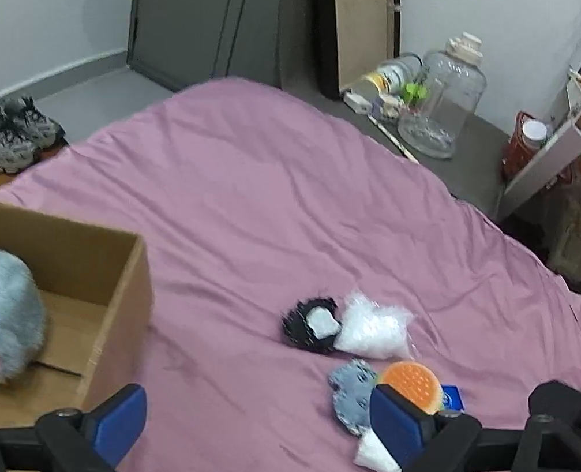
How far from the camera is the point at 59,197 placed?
39.1 centimetres

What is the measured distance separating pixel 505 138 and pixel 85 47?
1349mm

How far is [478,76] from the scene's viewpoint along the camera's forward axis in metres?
0.62

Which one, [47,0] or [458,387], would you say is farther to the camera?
[47,0]

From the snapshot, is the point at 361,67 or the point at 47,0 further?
the point at 47,0

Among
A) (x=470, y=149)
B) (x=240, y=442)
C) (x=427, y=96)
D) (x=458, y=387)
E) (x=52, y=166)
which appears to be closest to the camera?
(x=240, y=442)

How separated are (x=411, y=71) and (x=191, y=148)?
23.14 inches

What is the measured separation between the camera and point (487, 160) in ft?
2.53

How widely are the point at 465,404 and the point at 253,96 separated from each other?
0.49 meters

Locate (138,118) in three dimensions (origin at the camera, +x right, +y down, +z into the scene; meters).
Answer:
(-0.191, -0.155, 0.513)

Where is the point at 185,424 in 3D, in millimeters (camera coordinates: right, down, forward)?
(-74, 134, 279)

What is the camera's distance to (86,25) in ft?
4.08

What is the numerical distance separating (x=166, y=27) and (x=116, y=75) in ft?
0.90

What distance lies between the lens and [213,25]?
123.7 cm

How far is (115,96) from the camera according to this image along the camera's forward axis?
1.35m

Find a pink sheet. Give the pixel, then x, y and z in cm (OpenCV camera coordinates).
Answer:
(265, 193), at (-2.7, -4.7, 46.8)

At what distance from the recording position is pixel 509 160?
728mm

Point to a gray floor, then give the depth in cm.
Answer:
(108, 100), 132.3 cm

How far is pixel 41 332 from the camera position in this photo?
263 mm
